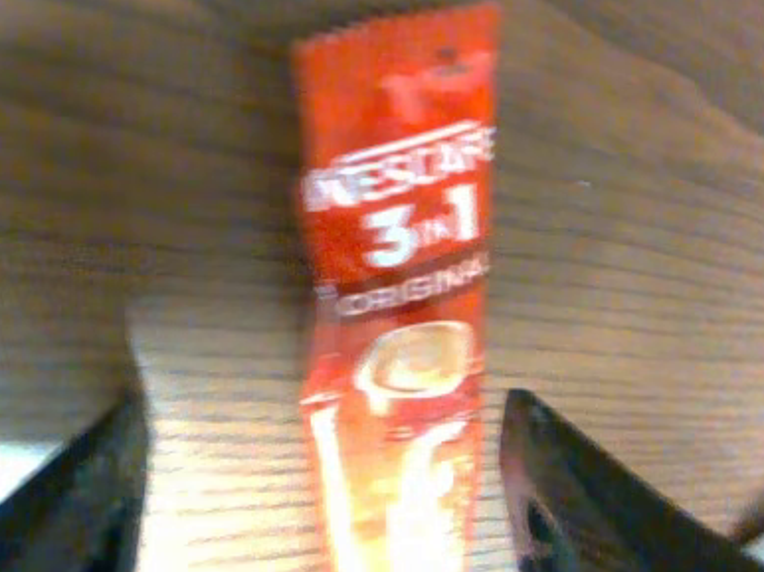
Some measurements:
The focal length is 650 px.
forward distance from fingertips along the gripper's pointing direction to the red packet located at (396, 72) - 0.006 m
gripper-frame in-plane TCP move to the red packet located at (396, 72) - Right by 0.011 m, then up by 0.055 m
